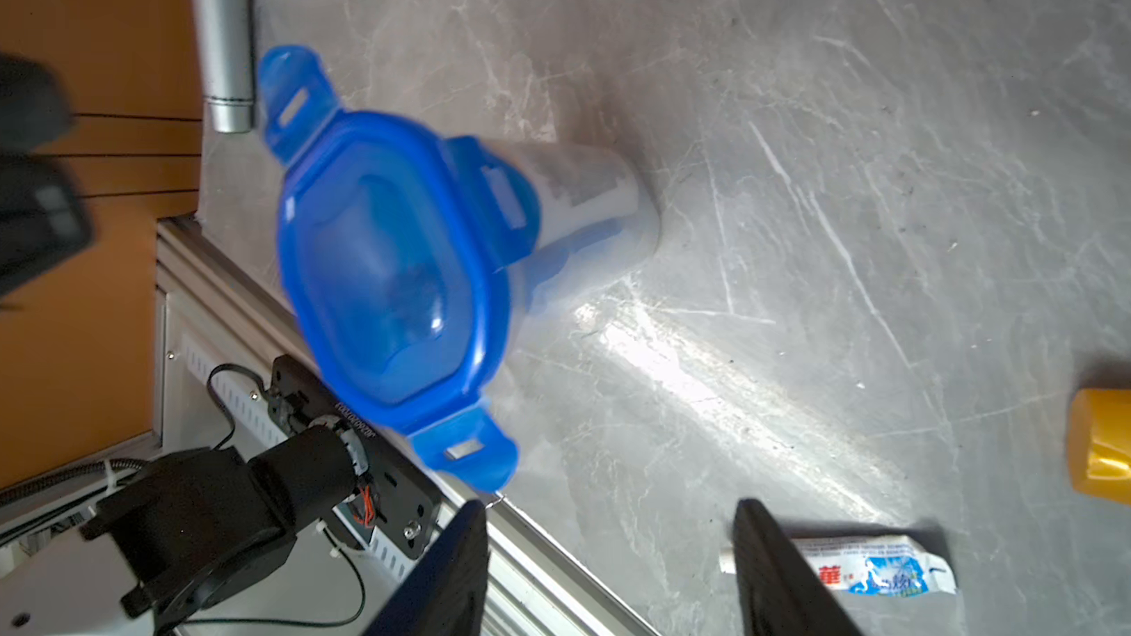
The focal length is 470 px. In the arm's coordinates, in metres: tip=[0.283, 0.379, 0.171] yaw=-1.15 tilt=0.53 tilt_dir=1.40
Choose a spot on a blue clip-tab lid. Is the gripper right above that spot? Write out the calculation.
Blue clip-tab lid: pixel (400, 238)
Going straight down, the gripper lands at: (750, 313)
Gap right in the picture: about -0.067 m
Gap up in the picture: about 0.050 m
Picture right, in the arm's axes = (cos(yaw), sin(yaw)) = (cos(-1.15), sin(-1.15)) = (0.408, -0.913)
Picture up, in the arm's axes = (-sin(yaw), cos(yaw)) = (0.913, 0.408)
Move = gap right * picture right + gap up * picture up = -0.067 * (0.408, -0.913) + 0.050 * (0.913, 0.408) = (0.018, 0.082) m
New position = tip + move = (0.283, 0.379) + (0.018, 0.082) = (0.301, 0.461) m
Distance to move = sqrt(0.018^2 + 0.082^2) = 0.084 m
Lined up (within 0.02 m)? 0.084 >= 0.02, so no
